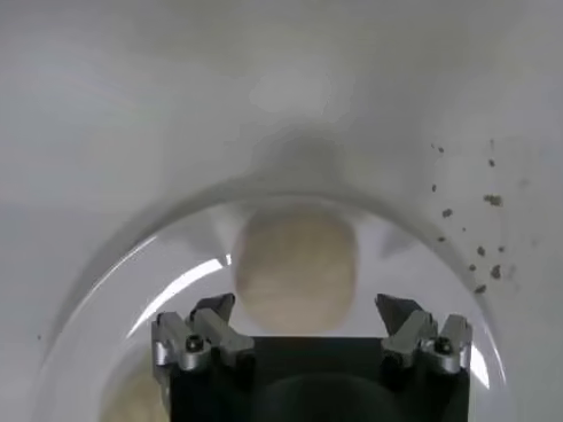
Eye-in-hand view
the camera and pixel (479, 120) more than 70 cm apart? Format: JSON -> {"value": false}
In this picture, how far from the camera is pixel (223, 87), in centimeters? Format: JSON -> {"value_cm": 28.1}
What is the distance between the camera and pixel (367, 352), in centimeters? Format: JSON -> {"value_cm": 15.6}
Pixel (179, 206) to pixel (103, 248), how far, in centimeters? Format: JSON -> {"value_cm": 5.8}
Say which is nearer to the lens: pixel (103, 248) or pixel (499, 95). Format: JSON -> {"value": "pixel (103, 248)"}
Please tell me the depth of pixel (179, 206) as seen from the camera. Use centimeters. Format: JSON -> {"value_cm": 27.1}
